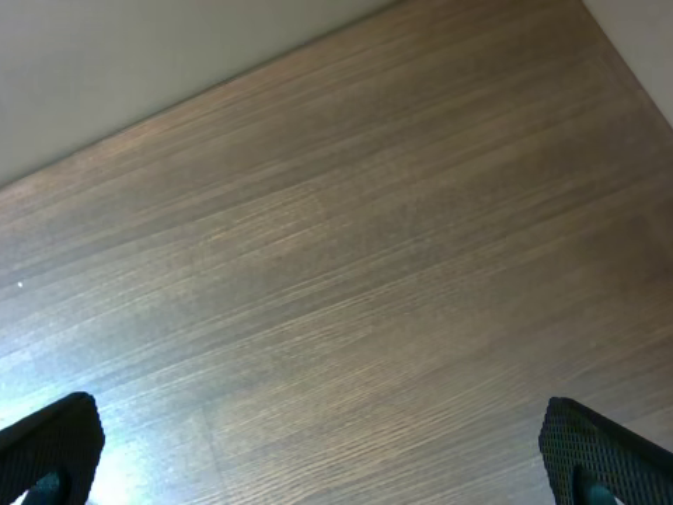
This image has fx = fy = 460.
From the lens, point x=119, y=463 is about 38.5 centimetres away.
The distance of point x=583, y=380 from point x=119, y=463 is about 39.5 centimetres.
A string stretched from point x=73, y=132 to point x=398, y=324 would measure 35.7 centimetres.
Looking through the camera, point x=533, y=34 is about 44.3 centimetres away.
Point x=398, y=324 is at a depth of 39.3 centimetres.
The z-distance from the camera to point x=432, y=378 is 38.1 centimetres.
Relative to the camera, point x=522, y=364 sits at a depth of 37.9 centimetres.
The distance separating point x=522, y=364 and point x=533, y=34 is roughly 31.2 centimetres.
